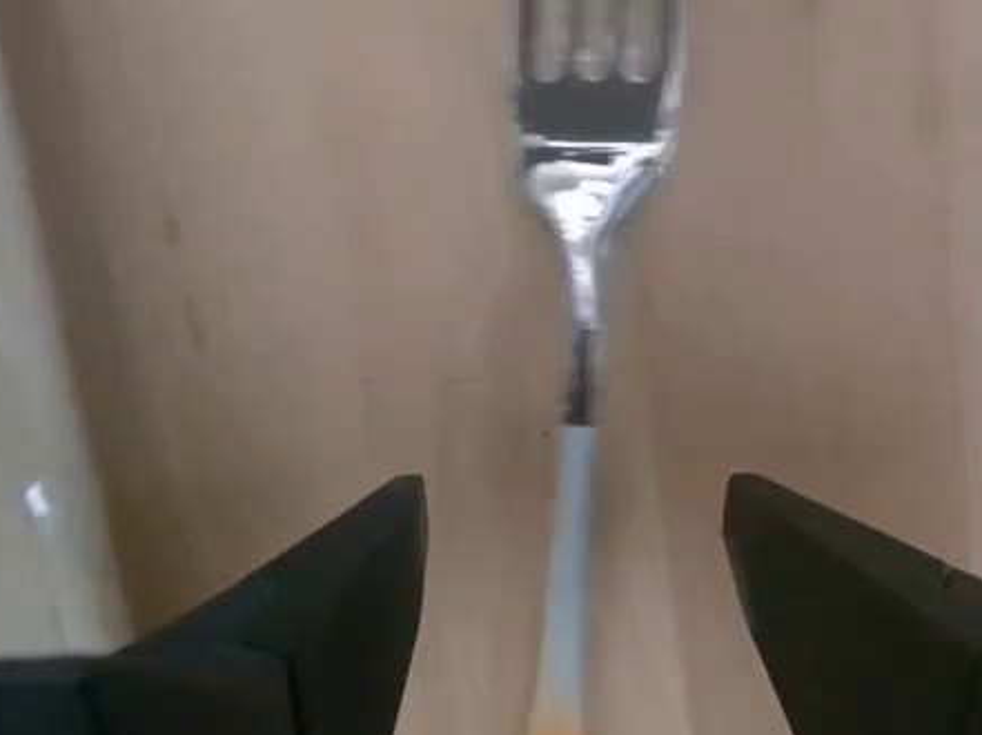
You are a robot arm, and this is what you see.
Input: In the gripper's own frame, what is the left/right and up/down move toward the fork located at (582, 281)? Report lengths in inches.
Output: right by 0.1in, then up by 1.2in
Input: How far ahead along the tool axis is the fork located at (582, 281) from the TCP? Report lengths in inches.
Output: 1.0in
